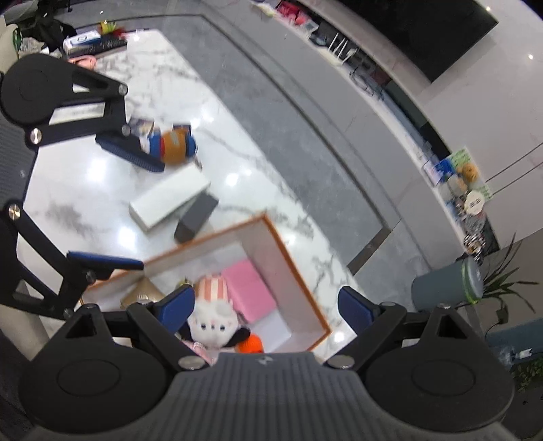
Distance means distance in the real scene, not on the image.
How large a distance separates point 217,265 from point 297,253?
0.585 ft

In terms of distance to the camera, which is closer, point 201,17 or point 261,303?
point 261,303

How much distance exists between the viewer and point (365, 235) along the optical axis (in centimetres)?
120.3

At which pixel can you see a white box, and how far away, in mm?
(170, 200), 425 mm

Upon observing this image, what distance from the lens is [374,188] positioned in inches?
54.36

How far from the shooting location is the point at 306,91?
1.486 metres

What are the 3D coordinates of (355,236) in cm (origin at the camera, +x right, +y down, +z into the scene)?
(43.6, 4.0, 116.8)

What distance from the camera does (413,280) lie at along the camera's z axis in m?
1.250

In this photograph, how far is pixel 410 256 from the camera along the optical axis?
1305 mm

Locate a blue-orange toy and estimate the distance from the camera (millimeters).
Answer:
(175, 144), 444 millimeters

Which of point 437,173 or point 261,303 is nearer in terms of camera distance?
point 261,303

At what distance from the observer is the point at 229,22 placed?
61.46 inches

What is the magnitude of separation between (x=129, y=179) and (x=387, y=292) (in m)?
1.192

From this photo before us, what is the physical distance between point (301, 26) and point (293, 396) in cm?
201.0

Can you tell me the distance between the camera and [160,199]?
418 millimetres

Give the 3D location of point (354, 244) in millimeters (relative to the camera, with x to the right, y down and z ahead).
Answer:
(428, 76, 1151)

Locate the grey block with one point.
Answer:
(197, 217)

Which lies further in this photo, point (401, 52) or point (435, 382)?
point (401, 52)

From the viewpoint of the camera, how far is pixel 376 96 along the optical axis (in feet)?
4.378

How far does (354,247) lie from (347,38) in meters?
1.338
